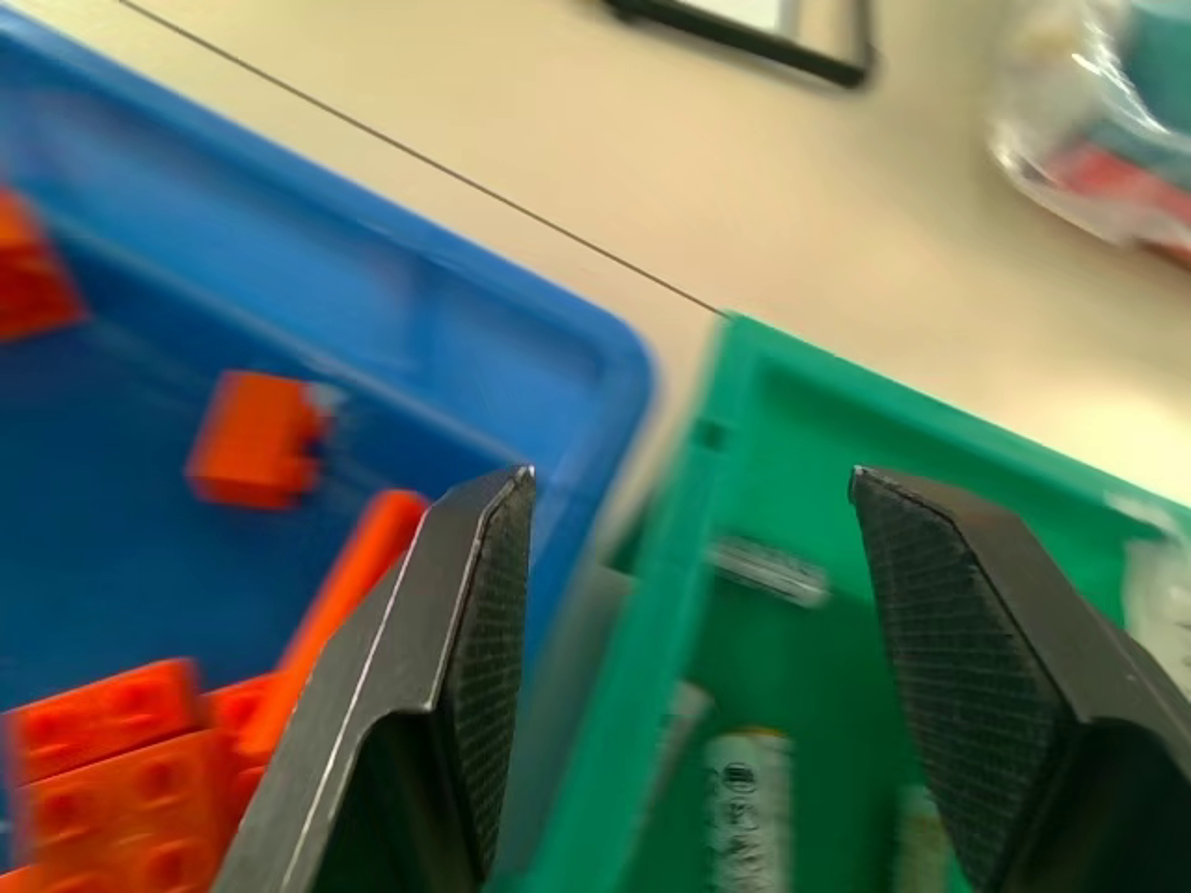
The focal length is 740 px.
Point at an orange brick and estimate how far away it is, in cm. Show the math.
Pixel: (118, 715)
Opposite edges: (91, 685), (114, 754)
Size in the image = √((114 - 91)² + (754 - 685)²) = 73 px
Real size ≈ 1.4 cm
Depth = focal length × real size / size in the image = 740 × 1.4 / 73 = 14.2 cm
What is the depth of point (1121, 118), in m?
0.277
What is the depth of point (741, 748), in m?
0.183
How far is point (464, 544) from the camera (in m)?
0.072
